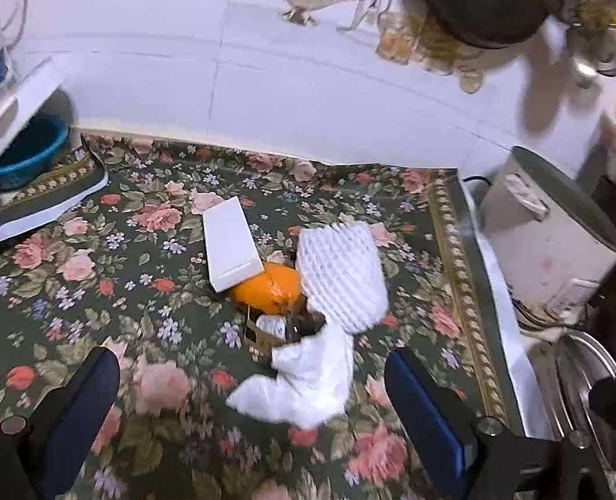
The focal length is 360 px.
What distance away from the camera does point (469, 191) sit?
53.5 centimetres

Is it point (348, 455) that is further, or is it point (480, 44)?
point (480, 44)

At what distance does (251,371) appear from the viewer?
1.028ft

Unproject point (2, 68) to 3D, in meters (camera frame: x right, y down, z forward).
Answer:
(-0.404, -0.258, 0.305)

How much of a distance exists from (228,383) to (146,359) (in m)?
0.077

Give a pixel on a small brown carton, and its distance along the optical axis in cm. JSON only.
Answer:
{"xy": [266, 334], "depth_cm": 31.0}

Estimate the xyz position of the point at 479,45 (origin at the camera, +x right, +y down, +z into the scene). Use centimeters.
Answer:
(26.1, -29.2, 41.5)

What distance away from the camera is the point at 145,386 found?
26.9 centimetres

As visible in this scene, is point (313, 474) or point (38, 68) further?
point (38, 68)

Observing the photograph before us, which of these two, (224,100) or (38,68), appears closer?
(38,68)

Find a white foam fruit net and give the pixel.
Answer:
(341, 279)

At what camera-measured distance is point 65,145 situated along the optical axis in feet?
1.428

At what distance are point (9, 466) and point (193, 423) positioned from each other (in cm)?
24.0

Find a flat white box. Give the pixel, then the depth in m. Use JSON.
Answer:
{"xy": [231, 244], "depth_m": 0.346}

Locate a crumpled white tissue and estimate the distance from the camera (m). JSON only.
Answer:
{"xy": [301, 380], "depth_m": 0.290}

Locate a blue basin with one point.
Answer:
(31, 154)

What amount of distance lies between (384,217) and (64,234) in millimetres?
466

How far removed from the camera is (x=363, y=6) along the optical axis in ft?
1.320

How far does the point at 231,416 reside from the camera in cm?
27.6

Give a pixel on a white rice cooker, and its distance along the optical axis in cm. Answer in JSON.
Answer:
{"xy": [547, 235], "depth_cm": 39.0}

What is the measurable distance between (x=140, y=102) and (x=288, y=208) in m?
0.280

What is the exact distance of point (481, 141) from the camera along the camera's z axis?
1.800ft

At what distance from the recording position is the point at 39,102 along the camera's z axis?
318mm
